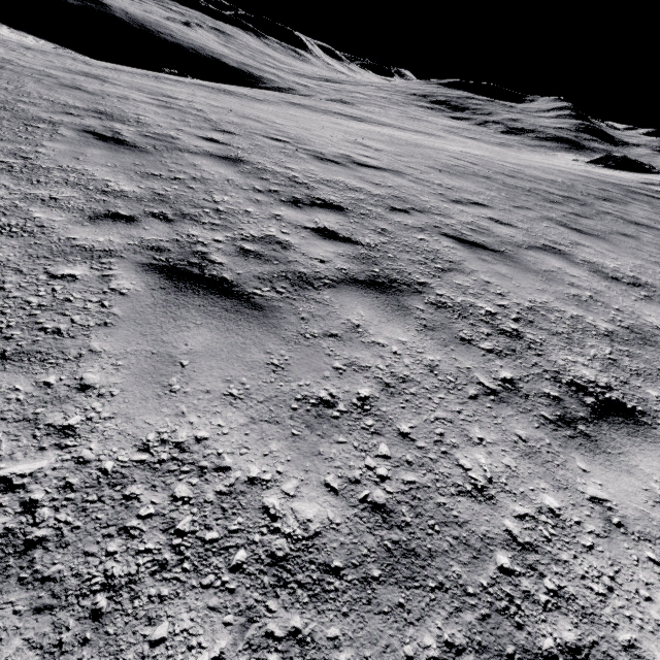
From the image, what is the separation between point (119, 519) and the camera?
1385 millimetres

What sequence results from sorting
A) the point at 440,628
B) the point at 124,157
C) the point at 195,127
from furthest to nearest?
the point at 195,127, the point at 124,157, the point at 440,628

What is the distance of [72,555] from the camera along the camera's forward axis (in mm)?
1264

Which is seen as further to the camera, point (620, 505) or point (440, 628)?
point (620, 505)

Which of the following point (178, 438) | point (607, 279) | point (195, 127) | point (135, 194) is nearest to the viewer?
point (178, 438)

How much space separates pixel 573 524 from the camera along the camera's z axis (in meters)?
1.83

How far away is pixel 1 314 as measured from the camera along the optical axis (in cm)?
206

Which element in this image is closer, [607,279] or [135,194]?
[135,194]

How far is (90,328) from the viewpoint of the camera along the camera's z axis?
2.13 meters

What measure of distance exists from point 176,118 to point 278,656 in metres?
9.05

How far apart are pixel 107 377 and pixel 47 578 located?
961mm

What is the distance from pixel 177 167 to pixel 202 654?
5369mm

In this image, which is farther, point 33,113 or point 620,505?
point 33,113

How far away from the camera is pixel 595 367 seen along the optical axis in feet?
10.2

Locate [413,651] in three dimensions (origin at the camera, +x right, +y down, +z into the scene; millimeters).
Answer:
(319, 1236, 1270)

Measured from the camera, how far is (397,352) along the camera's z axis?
2650mm

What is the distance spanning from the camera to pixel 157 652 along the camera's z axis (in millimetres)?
1121

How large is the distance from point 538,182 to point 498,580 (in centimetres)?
1428

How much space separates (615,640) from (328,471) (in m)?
1.42

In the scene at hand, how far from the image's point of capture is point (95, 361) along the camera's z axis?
1.95 meters

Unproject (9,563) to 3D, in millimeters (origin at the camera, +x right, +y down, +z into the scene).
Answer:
(-1172, 855, 1208)

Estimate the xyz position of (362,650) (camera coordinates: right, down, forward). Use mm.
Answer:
(122, 1203, 1240)

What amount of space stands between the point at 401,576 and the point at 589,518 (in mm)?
1236
